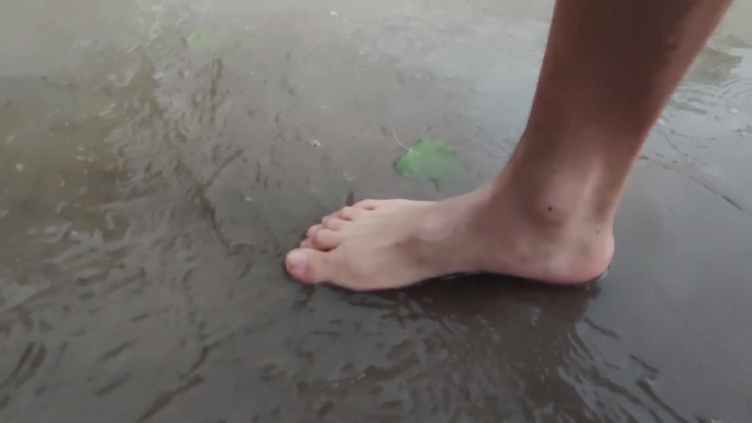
Input: Which has more distance from the camera: the surface at [43, 175] or the surface at [472, 64]? Answer in a sentence.
Output: The surface at [472, 64] sits farther back.
Input: What's the depth of the green leaf at [430, 160] in this frame (centimetres)? A rough figure will do. Answer in a sentence.
Output: It's roughly 85 cm from the lens.
Input: If I drew a straight line from the surface at [263, 124] to the green leaf at [430, 160], how long would it be (centimetres)? A rough figure will do. Tell me briefly.
Output: Estimated: 15 cm.
